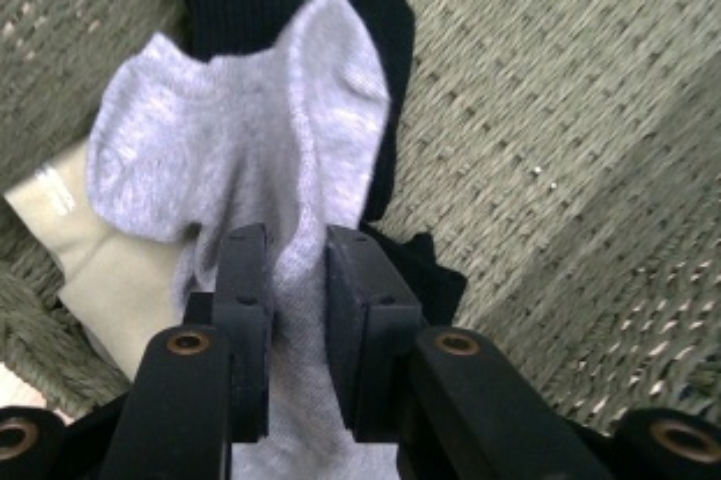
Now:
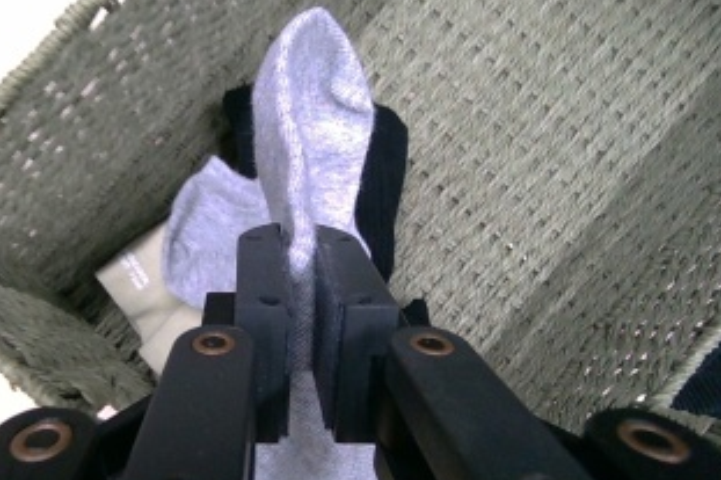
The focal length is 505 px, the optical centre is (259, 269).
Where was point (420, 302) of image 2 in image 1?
[424, 238]
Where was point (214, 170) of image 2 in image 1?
[158, 51]
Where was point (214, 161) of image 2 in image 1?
[158, 39]
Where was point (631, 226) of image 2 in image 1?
[686, 148]
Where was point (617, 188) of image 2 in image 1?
[672, 100]
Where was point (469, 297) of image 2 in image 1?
[484, 234]
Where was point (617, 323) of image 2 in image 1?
[665, 267]
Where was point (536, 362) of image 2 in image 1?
[562, 315]
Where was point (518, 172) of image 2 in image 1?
[550, 78]
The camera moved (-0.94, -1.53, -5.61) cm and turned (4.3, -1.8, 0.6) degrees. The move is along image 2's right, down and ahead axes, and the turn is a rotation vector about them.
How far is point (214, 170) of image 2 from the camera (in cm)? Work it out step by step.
In image 1: (158, 51)
Lens distortion: small
Corrected for the turn = (158, 51) rotated by (-4.3, 1.8, -0.6) degrees = (175, 97)
Shift in y = 97 - 170 = -73 px
Pixels from centre = 97 - 269 = -172 px
Depth = (focal length × move down - pixels from centre × move ahead) / shift = (505 × (-1.53) - (-172) × (-5.61)) / (-73) = (-772.65 - 964.92) / (-73) = -1737.57 / (-73) = 23.8 cm
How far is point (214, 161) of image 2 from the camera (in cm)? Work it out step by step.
In image 1: (158, 39)
Lens distortion: small
Corrected for the turn = (158, 39) rotated by (-4.3, 1.8, -0.6) degrees = (175, 85)
Shift in y = 85 - 161 = -76 px
Pixels from centre = 85 - 269 = -184 px
Depth = (focal length × move down - pixels from centre × move ahead) / shift = (505 × (-1.53) - (-184) × (-5.61)) / (-76) = (-772.65 - 1032.24) / (-76) = -1804.89 / (-76) = 23.7 cm
